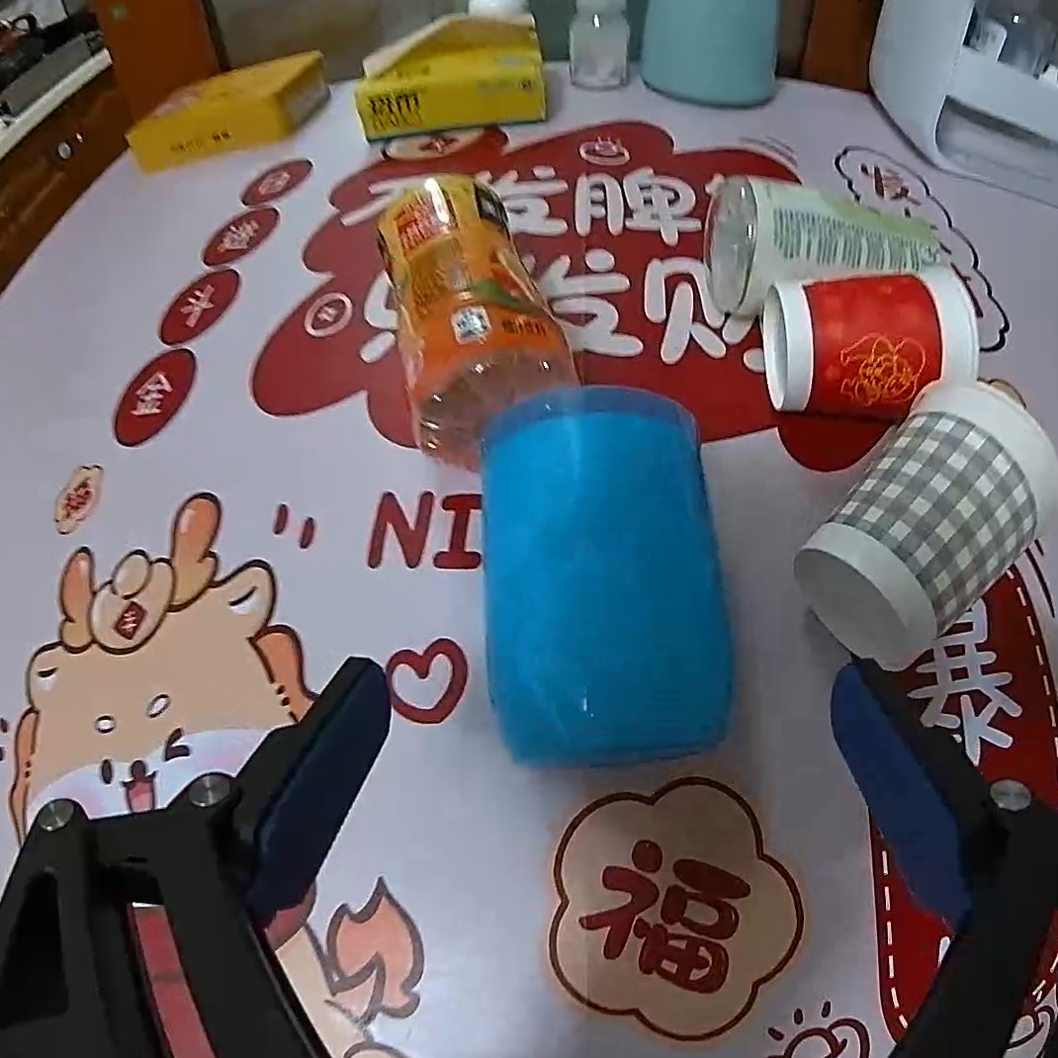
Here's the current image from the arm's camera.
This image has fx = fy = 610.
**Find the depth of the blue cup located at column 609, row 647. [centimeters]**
14.6 centimeters.

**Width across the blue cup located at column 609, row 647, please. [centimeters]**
6.5 centimeters.

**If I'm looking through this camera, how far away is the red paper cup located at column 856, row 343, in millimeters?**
204 millimeters.

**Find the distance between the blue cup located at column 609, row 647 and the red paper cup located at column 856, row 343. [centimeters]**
14.3 centimeters.

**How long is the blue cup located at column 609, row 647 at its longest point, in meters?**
0.103 meters.

